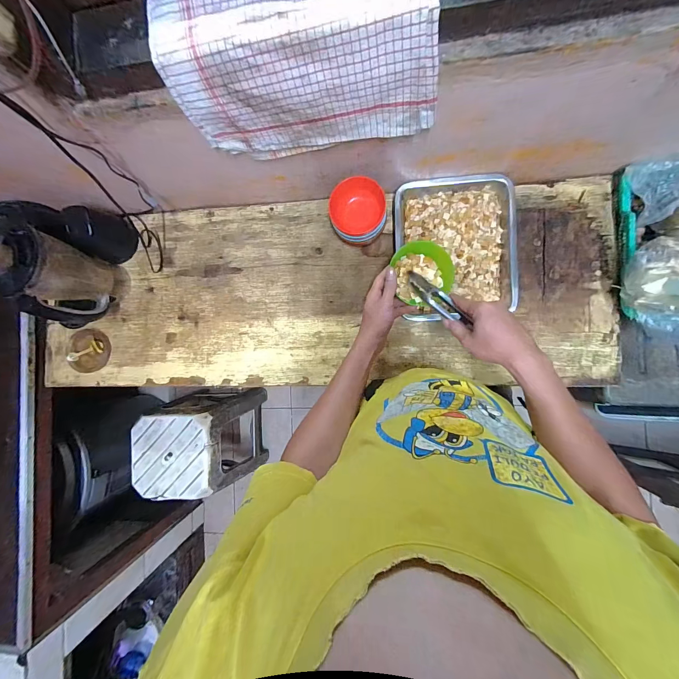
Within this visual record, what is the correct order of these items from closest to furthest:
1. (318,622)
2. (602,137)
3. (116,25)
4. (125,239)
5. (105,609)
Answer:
1. (318,622)
2. (116,25)
3. (602,137)
4. (125,239)
5. (105,609)

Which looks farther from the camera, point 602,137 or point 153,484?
point 153,484

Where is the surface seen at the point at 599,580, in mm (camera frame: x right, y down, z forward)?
(162, 150, 199)

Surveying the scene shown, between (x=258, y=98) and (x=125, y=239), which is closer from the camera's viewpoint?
(x=258, y=98)

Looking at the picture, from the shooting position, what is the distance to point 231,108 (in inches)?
18.30

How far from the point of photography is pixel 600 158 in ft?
2.071

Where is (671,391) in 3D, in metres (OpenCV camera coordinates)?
(0.751, 0.117, 0.725)

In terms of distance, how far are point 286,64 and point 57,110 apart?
14.01 inches

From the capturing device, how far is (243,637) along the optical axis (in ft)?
0.708

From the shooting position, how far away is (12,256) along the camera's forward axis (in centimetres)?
60.2

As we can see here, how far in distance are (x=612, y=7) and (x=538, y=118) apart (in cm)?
13.8

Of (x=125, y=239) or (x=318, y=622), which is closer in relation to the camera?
(x=318, y=622)

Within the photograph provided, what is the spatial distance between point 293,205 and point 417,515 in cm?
72.6

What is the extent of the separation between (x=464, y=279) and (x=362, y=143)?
1.090 feet

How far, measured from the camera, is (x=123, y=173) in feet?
2.069

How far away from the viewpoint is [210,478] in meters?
1.105

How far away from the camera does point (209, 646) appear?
211 millimetres

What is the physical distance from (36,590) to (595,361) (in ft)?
4.901

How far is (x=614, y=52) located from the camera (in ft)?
1.301

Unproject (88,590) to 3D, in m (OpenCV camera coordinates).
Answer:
(-0.798, 0.798, 1.018)

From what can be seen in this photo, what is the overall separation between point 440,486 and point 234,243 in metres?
0.728

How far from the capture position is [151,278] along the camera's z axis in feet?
2.706

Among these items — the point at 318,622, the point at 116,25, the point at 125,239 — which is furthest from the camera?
the point at 125,239
